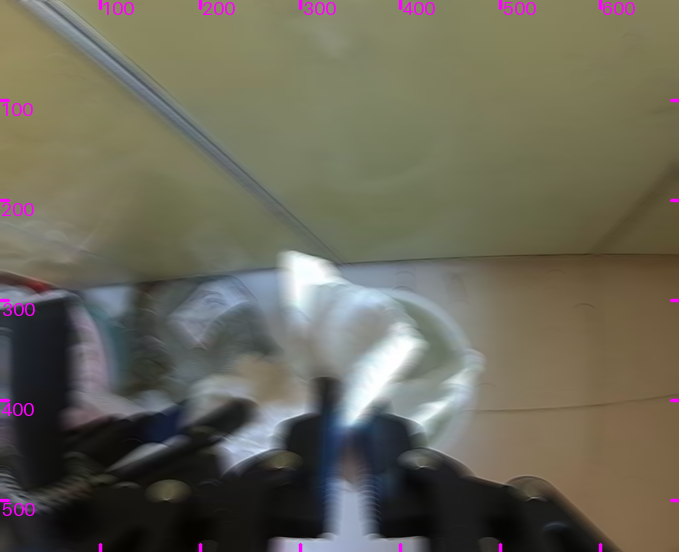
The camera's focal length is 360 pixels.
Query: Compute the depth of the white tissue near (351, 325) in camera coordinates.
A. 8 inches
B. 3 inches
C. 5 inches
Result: C.
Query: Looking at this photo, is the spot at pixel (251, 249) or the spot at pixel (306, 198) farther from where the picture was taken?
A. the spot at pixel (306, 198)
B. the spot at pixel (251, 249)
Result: B.
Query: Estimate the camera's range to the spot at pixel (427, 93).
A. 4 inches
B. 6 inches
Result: B.
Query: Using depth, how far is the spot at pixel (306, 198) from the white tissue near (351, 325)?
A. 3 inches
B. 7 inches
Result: B.
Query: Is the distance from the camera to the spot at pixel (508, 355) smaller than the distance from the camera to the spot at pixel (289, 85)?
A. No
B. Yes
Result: A.
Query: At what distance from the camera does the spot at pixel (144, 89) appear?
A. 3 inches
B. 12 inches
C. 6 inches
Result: C.
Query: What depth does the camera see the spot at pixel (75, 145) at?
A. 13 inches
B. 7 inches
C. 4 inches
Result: B.
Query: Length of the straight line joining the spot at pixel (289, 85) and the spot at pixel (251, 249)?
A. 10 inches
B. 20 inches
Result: A.
